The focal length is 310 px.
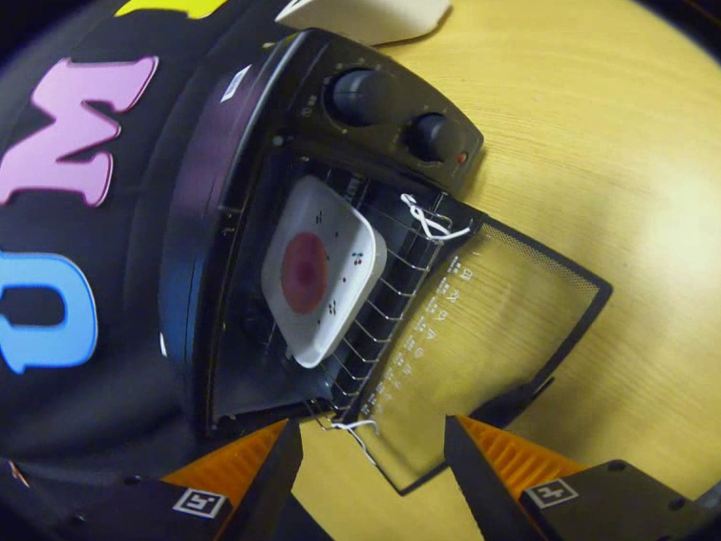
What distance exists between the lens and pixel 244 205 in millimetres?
144

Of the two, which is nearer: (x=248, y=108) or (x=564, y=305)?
(x=248, y=108)

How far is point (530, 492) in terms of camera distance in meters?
0.057

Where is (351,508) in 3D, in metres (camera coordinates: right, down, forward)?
(-0.018, 0.412, 0.342)

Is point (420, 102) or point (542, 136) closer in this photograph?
point (420, 102)

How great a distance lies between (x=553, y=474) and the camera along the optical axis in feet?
0.229

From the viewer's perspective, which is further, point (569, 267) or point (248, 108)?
point (569, 267)

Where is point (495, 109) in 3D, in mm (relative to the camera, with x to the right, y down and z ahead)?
(122, -175, 236)

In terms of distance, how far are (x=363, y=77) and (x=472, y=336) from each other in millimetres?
227

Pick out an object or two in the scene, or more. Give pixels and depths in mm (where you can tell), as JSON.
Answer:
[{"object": "toaster oven", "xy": [286, 228]}, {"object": "white square plate", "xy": [323, 271], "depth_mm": 257}, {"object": "wire rack", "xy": [386, 310]}, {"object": "wooden table", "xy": [659, 228]}]

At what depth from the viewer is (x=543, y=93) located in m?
0.196

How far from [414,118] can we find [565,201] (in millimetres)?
133

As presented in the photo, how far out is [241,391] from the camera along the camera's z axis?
0.273m

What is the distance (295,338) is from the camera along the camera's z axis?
28.3 cm

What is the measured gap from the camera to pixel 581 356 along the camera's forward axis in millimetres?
181

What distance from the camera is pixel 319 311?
0.844 feet

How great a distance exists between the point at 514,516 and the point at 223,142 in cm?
21.7

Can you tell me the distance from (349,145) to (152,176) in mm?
570
